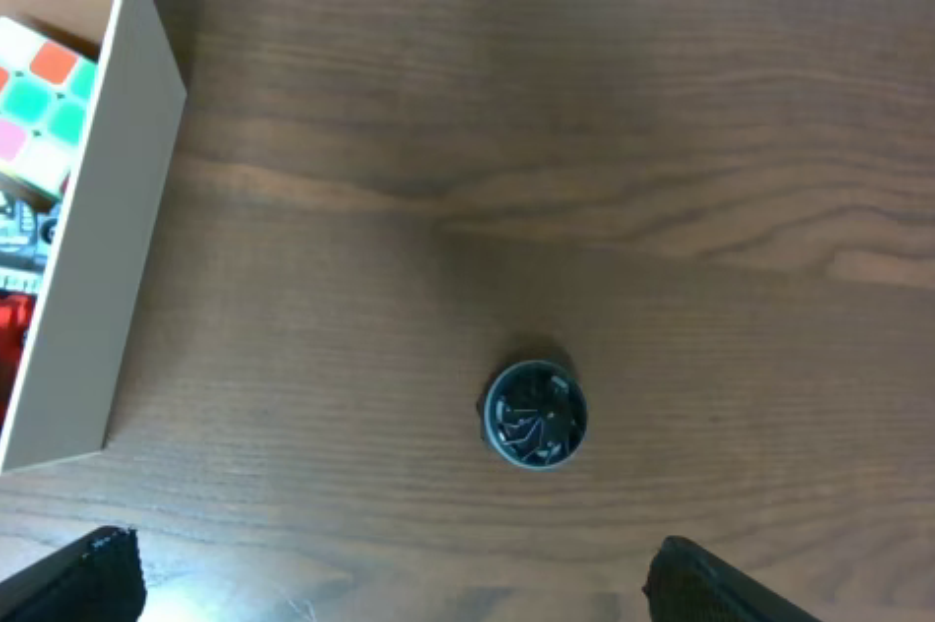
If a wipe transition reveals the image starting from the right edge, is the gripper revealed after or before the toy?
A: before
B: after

A

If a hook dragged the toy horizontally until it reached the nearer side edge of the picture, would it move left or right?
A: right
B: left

B

